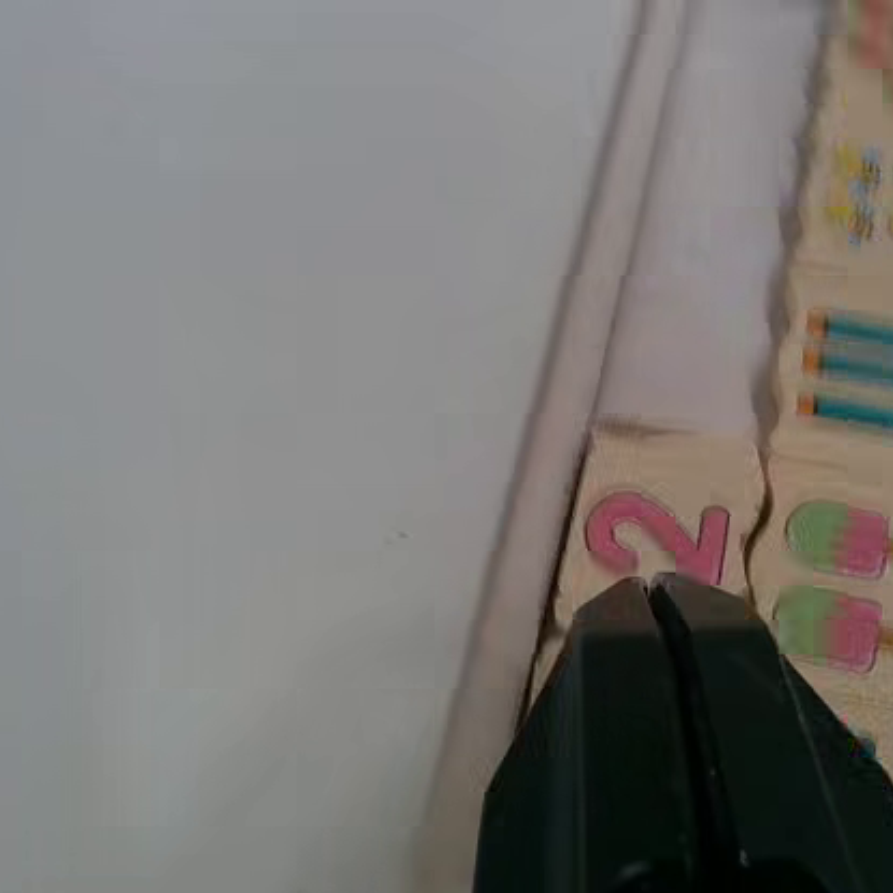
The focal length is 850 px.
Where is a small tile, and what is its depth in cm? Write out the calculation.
Position in the image: (670, 500)
Opposite edges: (571, 524), (744, 544)
Span in the image = √((744 − 571)² + (544 − 524)²) = 174 px
Real span ≈ 2.6 cm
Distance = focal length × real span ÷ span in the image = 850 × 2.6 ÷ 174 = 12.7 cm
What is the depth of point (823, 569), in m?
0.125
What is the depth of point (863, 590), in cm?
12.4
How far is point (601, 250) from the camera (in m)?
0.149
